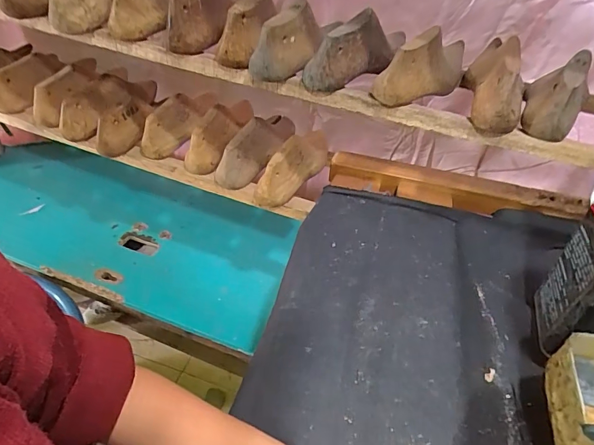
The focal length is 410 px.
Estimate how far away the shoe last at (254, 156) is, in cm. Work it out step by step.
Endpoints: (282, 115), (220, 186)
Actual size ~ 16.8 cm
Apparent size = sqrt((282 - 220)**2 + (186 - 115)**2) = 94 px
Distance = focal length * actual size / apparent size = 410 * 16.8 / 94 = 73.3 cm
